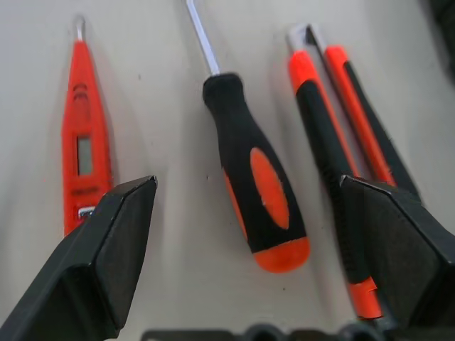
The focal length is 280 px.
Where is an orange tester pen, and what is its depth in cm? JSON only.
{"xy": [82, 152], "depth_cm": 11.9}
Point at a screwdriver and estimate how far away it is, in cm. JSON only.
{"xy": [256, 192], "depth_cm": 10.8}
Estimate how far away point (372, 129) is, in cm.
12.7
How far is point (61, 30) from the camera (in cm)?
14.4
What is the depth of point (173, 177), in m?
0.125
